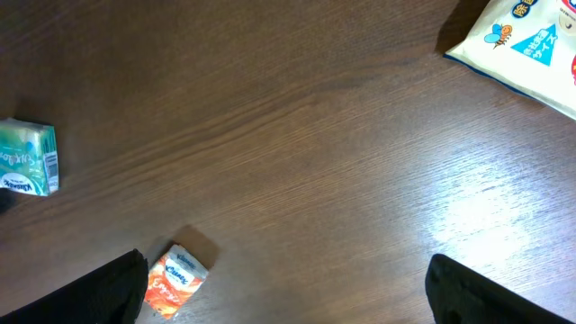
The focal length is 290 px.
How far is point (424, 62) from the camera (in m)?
0.273
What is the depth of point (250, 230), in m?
0.332
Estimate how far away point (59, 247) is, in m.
0.358
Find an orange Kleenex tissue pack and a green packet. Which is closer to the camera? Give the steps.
Orange Kleenex tissue pack: at (176, 274), depth ≈ 33.4 cm
Green packet: at (29, 157), depth ≈ 29.8 cm
Comparison: 29.8 < 33.4
Closer: green packet
